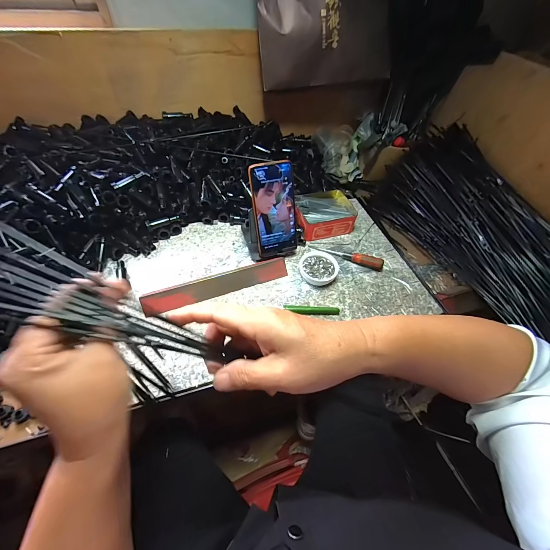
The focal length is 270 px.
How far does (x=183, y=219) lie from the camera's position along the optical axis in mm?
593

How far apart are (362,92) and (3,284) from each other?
84.5 cm

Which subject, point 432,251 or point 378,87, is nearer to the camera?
point 432,251

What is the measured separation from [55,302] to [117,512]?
0.172 metres

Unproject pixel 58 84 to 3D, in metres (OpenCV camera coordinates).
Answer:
(-0.449, -0.394, 0.567)

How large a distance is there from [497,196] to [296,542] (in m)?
0.702

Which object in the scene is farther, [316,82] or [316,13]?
[316,82]

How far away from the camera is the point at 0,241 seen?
432 millimetres

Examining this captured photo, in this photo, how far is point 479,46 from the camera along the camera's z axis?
63.7 cm

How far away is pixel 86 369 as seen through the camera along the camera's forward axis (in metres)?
0.178

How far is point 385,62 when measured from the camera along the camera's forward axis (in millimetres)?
601

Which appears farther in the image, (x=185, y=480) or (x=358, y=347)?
(x=185, y=480)

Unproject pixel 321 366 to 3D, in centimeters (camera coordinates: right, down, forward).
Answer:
(3.3, 6.4, 18.5)

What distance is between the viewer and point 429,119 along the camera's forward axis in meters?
0.759

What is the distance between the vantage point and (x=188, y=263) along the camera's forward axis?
0.531 metres

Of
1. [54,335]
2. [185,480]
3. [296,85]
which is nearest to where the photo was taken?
[54,335]

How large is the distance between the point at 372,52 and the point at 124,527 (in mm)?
875

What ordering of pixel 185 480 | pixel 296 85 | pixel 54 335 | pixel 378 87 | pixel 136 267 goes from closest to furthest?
1. pixel 54 335
2. pixel 185 480
3. pixel 136 267
4. pixel 296 85
5. pixel 378 87

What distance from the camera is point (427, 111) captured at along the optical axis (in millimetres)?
775

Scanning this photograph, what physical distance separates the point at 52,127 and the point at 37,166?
127mm

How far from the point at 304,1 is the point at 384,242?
498 mm

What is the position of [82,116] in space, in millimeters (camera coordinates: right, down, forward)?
(-424, -348, 599)

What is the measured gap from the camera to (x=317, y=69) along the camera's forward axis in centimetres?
58.6
